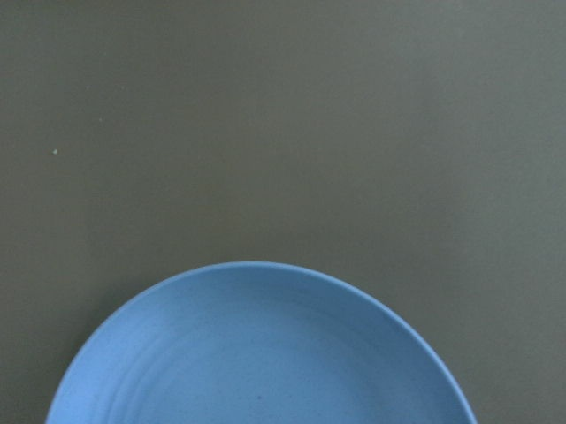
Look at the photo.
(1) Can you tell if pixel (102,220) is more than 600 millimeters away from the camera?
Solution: No
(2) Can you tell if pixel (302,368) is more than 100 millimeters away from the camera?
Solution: Yes
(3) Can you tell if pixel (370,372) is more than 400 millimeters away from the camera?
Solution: No
